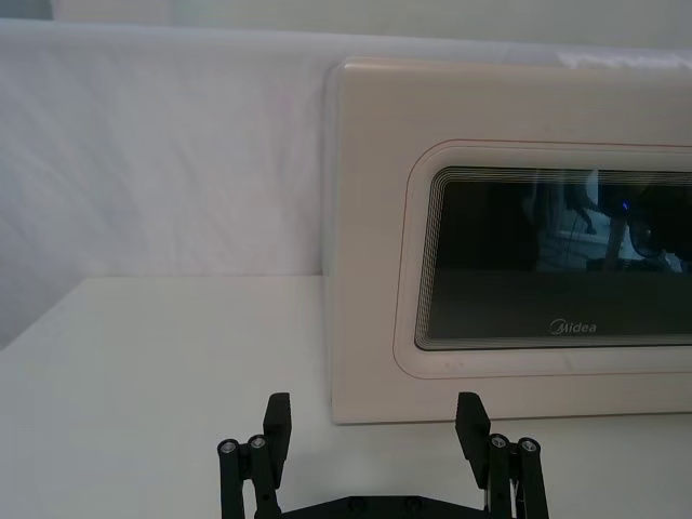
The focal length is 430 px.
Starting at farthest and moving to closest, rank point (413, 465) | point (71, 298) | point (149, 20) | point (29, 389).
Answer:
point (149, 20)
point (71, 298)
point (29, 389)
point (413, 465)

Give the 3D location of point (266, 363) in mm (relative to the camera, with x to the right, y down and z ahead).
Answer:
(-75, 94, 388)

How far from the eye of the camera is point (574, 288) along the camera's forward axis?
282 millimetres

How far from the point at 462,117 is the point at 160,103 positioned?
1.246 feet

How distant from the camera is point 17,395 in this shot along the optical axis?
13.30 inches

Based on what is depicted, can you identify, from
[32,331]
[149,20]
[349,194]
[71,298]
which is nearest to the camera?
[349,194]

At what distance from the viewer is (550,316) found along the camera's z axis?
28.8cm

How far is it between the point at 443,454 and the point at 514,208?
6.77 inches

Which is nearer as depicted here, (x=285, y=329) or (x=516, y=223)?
(x=516, y=223)

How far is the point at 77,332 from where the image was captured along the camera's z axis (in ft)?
1.392

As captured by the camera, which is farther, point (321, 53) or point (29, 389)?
point (321, 53)

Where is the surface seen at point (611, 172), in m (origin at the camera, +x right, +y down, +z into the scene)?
(0.152, -0.051, 0.248)

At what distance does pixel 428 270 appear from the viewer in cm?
26.4

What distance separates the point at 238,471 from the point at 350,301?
0.135m

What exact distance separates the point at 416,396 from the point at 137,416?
209 mm

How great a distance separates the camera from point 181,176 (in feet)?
1.668

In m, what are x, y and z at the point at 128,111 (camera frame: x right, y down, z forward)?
(-0.247, -0.165, 0.474)

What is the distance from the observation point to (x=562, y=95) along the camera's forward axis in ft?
0.735

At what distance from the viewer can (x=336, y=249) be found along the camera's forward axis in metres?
0.250

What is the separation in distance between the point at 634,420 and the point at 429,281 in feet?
0.685

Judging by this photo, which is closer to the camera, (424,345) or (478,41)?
(424,345)

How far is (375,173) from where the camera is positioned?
0.233m

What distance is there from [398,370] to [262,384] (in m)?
0.132
